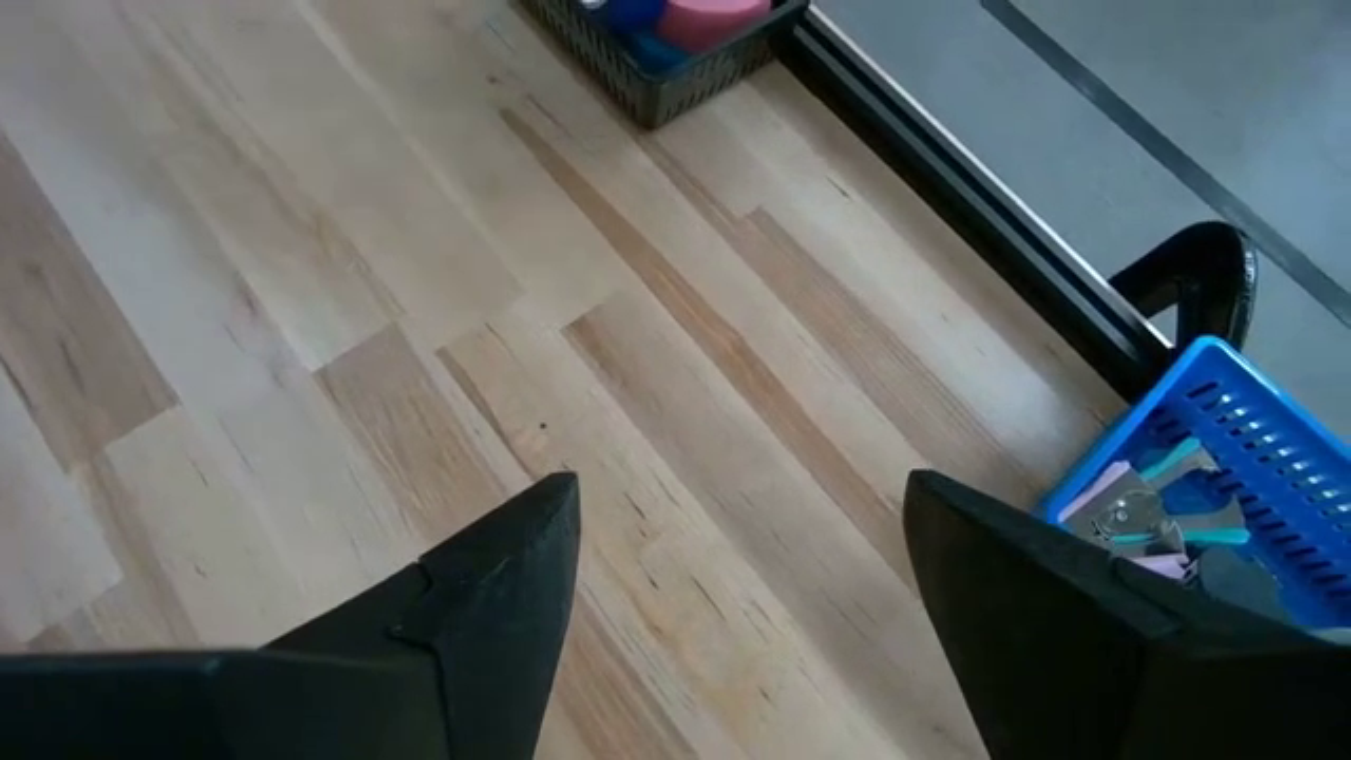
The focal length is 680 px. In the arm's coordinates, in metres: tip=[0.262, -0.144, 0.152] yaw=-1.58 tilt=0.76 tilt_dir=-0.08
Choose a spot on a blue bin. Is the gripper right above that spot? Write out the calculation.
Blue bin: at (1212, 402)
Going straight down, the gripper lands at: (685, 594)
Error right in the image ≈ 0.209 m
Error up in the image ≈ 0.073 m
Image right, in the arm's axes = (cos(yaw), sin(yaw)) = (cos(-1.58), sin(-1.58)) = (-0.009, -1.000)
Image up, in the arm's axes = (-sin(yaw), cos(yaw)) = (1.000, -0.009)
Move = error right · image right + error up · image up = 0.209 · (-0.009, -1.000) + 0.073 · (1.000, -0.009) = (0.071, -0.210) m
New position = tip + move = (0.262, -0.144) + (0.071, -0.210) = (0.333, -0.354) m
Distance to move = √(0.071² + (-0.210)²) = 0.222 m
Lined up (within 0.02 m)? 0.222 ≥ 0.02, so no
